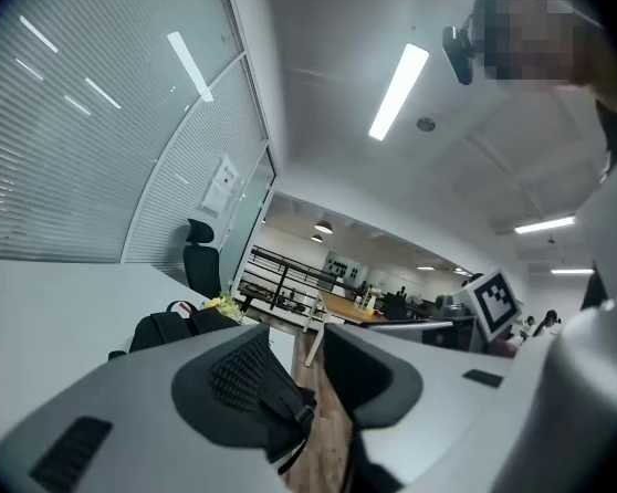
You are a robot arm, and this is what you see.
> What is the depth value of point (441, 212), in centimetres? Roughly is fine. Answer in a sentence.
The distance from the camera to point (441, 212) is 296 centimetres.
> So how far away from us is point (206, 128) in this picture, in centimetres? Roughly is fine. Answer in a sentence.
The estimated depth of point (206, 128) from the camera is 87 centimetres.
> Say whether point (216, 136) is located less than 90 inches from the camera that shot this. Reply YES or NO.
YES
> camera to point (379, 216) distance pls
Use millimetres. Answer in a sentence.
The distance between the lens and point (379, 216) is 2916 millimetres.
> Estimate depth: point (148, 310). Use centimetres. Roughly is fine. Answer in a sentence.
In this image, the depth of point (148, 310) is roughly 44 centimetres.
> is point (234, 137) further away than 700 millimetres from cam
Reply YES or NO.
YES
